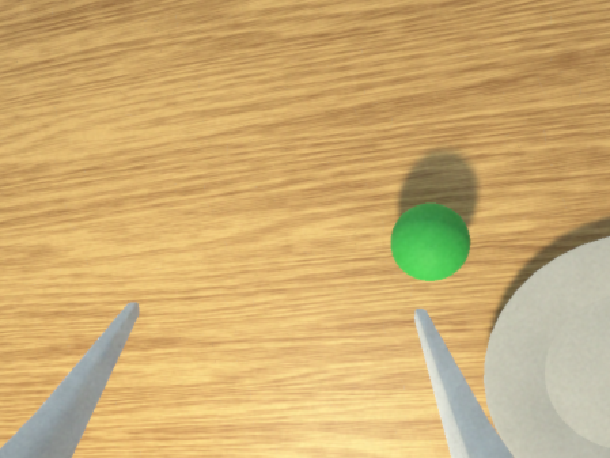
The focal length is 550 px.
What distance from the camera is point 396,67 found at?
493mm

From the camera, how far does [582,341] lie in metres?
0.491

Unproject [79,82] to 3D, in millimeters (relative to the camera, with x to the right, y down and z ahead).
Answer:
(-224, -145, 552)

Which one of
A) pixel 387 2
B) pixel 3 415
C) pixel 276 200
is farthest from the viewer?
pixel 3 415

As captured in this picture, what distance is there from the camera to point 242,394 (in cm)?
56.7

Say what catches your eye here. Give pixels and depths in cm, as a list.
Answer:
- ball [429,242]: 44.3 cm

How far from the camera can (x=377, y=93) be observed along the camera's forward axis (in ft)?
1.636

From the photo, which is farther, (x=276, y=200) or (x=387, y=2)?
(x=276, y=200)

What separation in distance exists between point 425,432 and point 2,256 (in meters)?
0.483

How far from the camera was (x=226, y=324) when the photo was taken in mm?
559

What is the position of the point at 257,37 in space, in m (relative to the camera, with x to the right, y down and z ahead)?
(-0.043, -0.175, 0.512)

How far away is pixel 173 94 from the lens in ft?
1.755

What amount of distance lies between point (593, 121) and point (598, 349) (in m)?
0.198

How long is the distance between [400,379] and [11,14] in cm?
52.7

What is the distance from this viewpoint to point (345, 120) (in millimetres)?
507

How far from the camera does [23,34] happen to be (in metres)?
0.556

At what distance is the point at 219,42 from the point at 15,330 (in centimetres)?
38.6

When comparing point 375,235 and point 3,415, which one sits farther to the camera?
point 3,415
